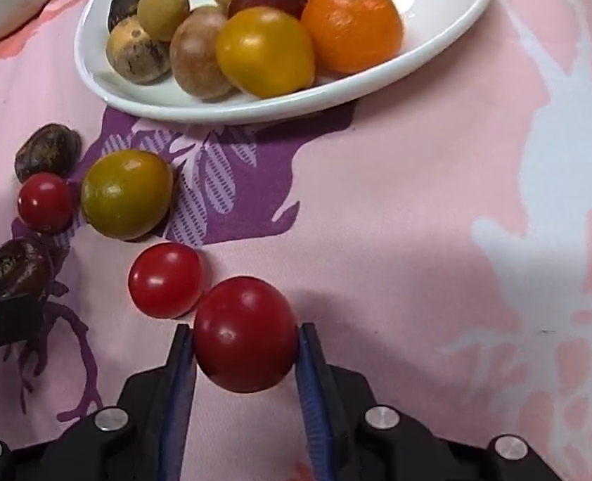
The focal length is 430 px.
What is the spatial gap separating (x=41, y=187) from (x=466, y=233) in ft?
0.645

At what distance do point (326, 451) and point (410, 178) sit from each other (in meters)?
0.122

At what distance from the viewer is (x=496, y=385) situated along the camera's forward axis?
0.131m

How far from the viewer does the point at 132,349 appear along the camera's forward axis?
0.556ft

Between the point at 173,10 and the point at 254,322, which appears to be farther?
the point at 173,10

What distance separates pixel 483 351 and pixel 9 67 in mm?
393

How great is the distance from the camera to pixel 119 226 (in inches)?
6.67

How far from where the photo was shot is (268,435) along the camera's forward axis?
0.145 metres

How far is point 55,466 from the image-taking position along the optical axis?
58 mm

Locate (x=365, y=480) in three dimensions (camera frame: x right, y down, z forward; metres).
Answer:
(0.013, 0.042, 0.067)

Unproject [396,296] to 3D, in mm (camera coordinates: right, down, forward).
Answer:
(37, 20, 154)

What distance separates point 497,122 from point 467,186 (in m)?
0.035

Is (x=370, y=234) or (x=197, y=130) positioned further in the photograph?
(x=197, y=130)

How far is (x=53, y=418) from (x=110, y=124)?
0.524ft

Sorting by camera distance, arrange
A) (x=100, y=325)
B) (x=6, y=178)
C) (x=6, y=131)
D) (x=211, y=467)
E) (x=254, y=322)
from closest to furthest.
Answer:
1. (x=254, y=322)
2. (x=211, y=467)
3. (x=100, y=325)
4. (x=6, y=178)
5. (x=6, y=131)

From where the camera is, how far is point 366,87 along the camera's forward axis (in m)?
0.158

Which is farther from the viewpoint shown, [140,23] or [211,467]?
[140,23]

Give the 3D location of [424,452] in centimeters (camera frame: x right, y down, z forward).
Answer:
(2.4, 3.8, 6.9)

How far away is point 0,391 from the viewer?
0.578ft

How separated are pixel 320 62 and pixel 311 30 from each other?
1.4 cm

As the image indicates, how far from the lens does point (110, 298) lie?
0.181 metres

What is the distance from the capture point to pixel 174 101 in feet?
0.665

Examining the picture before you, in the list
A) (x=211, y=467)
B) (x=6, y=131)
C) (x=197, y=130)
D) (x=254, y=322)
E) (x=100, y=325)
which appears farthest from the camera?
(x=6, y=131)
